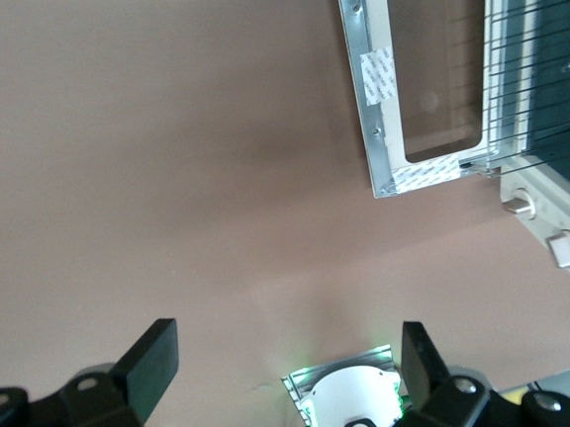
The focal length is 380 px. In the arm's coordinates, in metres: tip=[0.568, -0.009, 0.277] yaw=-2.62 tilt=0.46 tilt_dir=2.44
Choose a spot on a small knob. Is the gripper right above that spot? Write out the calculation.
Small knob: pixel (566, 248)
Where the gripper would land: (264, 100)
Error right in the image ≈ 0.264 m
Error up in the image ≈ -0.113 m
Image right, in the arm's axes = (cos(yaw), sin(yaw)) = (cos(-2.62), sin(-2.62)) = (-0.867, -0.498)
Image up, in the arm's axes = (-sin(yaw), cos(yaw)) = (0.498, -0.867)
Move = error right × image right + error up × image up = 0.264 × (-0.867, -0.498) + (-0.113) × (0.498, -0.867) = (-0.285, -0.034) m
Goal = tip + move = (0.568, -0.009) + (-0.285, -0.034) = (0.283, -0.043) m
Distance to move = √((-0.285)² + (-0.034)²) = 0.287 m
Lined up (within 0.02 m)? 0.287 ≥ 0.02, so no
